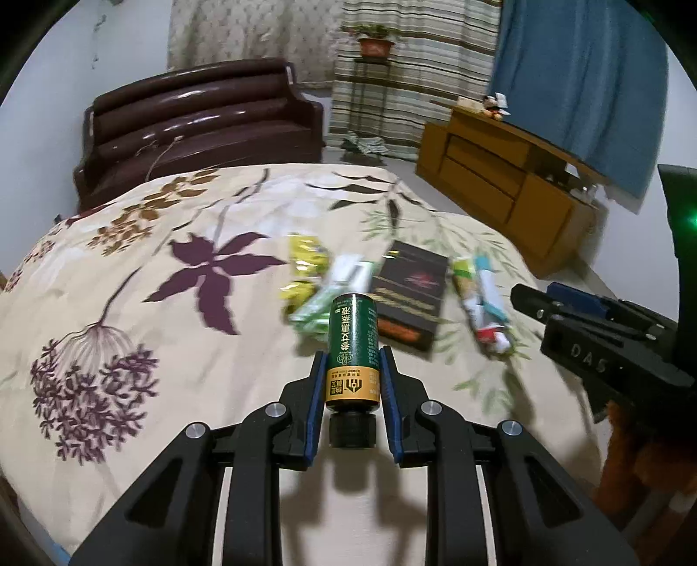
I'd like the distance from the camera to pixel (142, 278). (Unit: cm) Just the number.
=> 19.3
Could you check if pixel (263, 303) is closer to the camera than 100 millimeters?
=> Nope
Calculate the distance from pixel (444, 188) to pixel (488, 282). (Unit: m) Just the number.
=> 1.848
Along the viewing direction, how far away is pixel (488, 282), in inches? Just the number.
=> 7.8
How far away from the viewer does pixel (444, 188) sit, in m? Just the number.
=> 1.788
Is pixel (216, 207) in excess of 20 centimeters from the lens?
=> Yep
